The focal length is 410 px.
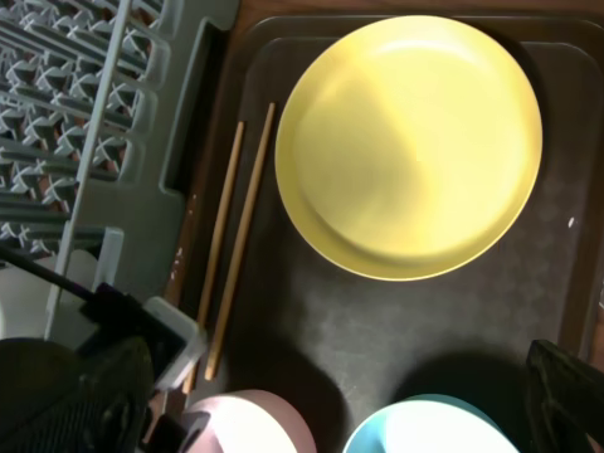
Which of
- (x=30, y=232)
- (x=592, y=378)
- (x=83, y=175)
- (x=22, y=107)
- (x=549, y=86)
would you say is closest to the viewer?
(x=592, y=378)

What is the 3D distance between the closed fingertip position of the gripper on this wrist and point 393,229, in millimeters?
212

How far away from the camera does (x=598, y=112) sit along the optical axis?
244 mm

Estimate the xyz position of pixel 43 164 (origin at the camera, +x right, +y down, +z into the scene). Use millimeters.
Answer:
(-260, -63, 429)

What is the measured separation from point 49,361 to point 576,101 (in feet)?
1.030

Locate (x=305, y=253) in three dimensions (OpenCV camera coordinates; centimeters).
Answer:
(0.3, 2.2, 32.7)

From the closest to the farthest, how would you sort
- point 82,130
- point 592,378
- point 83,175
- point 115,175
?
point 592,378 → point 83,175 → point 115,175 → point 82,130

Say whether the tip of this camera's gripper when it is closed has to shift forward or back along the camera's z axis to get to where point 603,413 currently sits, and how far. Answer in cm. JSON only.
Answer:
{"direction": "back", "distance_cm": 3.4}

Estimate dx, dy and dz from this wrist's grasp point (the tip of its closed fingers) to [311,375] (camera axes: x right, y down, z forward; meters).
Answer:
(0.001, 0.082, 0.224)

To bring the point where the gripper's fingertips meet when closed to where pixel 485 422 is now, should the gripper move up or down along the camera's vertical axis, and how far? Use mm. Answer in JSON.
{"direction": "down", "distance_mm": 83}

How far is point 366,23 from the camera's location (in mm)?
315

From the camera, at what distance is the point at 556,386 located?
0.241ft

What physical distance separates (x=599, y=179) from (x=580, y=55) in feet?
0.269

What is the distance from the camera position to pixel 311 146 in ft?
1.055

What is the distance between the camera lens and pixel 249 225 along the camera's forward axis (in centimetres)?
34.9

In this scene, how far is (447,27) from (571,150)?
0.118m

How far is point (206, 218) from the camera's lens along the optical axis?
36.8 cm

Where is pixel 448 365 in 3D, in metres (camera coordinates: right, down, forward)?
(0.102, 0.096, 0.276)

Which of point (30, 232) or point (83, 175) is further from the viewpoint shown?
point (30, 232)

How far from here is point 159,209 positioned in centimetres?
35.6

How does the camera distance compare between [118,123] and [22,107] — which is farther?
[22,107]

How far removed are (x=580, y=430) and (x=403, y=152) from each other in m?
0.247

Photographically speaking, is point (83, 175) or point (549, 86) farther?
point (83, 175)

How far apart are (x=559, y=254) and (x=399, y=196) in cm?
11.1

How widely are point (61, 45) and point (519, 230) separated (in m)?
0.456

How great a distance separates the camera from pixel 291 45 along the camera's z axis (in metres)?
0.342

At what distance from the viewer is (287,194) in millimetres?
320
